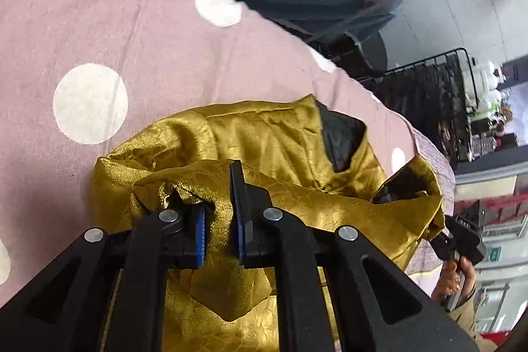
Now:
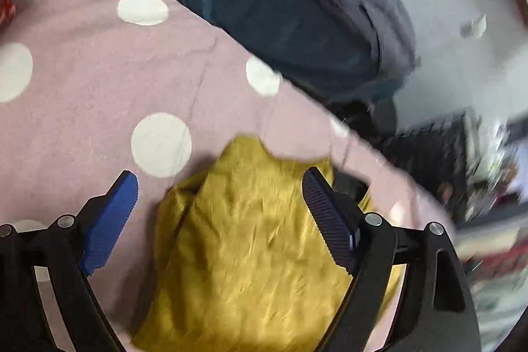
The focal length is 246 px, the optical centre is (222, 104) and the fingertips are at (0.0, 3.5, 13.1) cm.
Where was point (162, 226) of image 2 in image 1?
[101, 204]
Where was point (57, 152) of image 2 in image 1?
out of view
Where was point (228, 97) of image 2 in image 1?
[172, 32]
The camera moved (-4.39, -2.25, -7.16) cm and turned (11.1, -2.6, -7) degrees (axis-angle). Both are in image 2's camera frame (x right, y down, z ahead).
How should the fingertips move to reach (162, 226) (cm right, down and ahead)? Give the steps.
In image 1: (101, 204)
Lens distortion: too large to triangulate
Depth: about 21.3 cm
Right of the camera: about -5.8 cm
Down from the camera: about 11.8 cm
Offset = (right, down, depth) - fingertips = (-5.8, 11.8, 21.3) - (0.0, 3.5, 13.1) = (-5.8, 8.3, 8.2) cm
Between the fingers? no
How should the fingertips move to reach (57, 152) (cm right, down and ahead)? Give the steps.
In image 1: out of view, so can't triangulate
Depth: about 21.6 cm
Right of the camera: about -17.6 cm
Down from the camera: about 5.2 cm
Offset = (right, down, depth) - fingertips = (-17.6, 5.2, 21.6) - (0.0, 3.5, 13.1) = (-17.6, 1.7, 8.5) cm
Between the fingers? no
